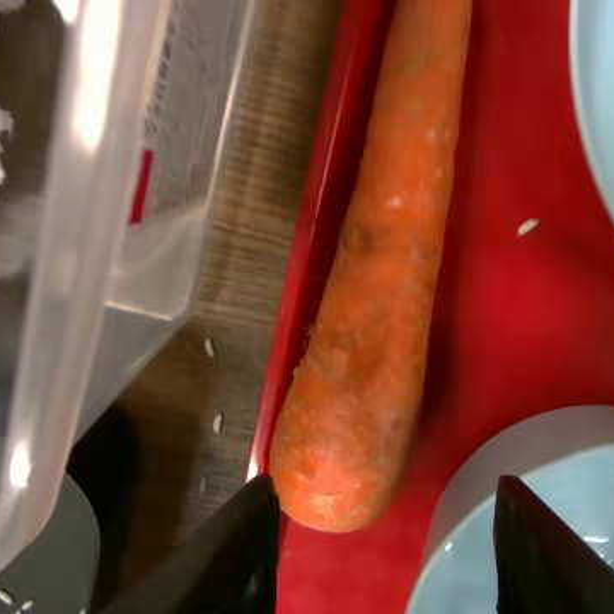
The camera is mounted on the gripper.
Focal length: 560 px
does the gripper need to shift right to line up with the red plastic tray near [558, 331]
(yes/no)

yes

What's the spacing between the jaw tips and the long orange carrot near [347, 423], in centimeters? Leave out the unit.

4.1

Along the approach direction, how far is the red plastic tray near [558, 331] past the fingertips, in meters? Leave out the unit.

0.076

